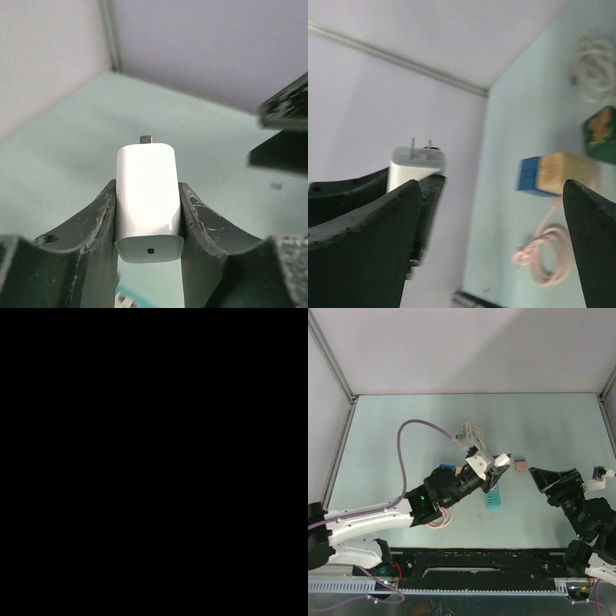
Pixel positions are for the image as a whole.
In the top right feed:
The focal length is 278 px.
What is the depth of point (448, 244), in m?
0.887
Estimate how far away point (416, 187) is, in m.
0.143
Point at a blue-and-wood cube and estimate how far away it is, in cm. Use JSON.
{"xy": [558, 174], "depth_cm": 40.4}
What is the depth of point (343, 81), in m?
0.873
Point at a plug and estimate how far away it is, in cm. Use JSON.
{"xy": [414, 165], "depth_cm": 20.3}
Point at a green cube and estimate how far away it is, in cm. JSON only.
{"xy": [612, 135], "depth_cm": 32.7}
